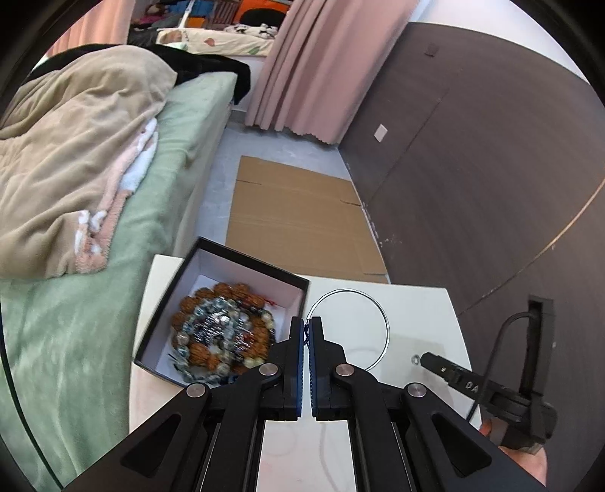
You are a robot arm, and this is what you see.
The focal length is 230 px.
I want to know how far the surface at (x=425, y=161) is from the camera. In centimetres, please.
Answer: ~82.2 centimetres.
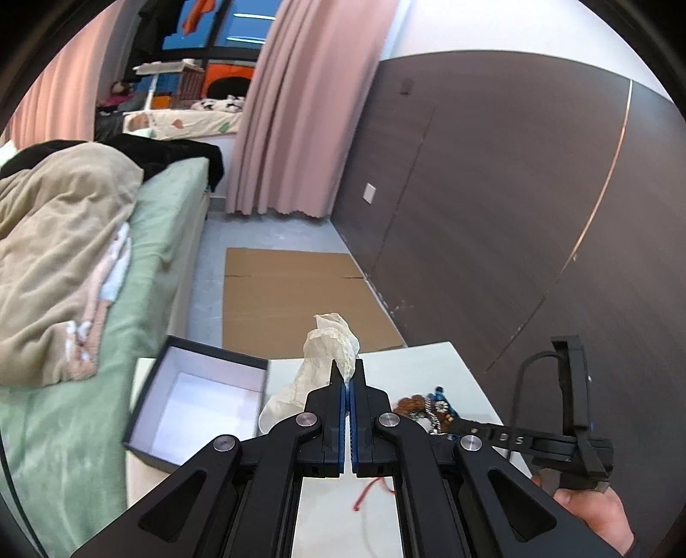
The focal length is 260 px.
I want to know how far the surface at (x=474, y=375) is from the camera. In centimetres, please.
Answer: ~72.6 centimetres.
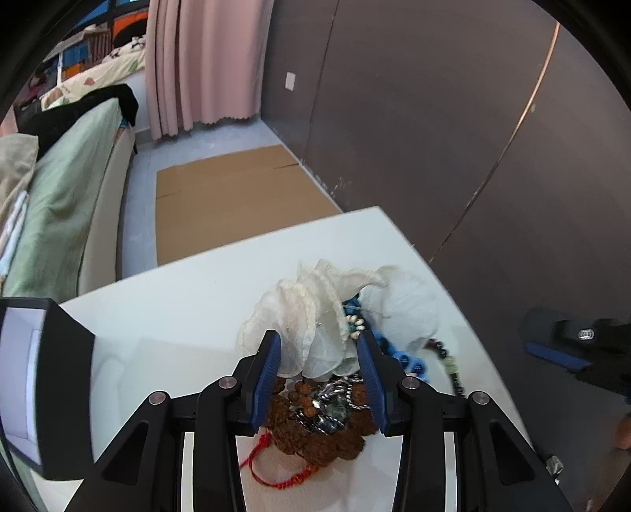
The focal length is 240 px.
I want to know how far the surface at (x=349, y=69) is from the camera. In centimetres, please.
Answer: ~58.9 centimetres.
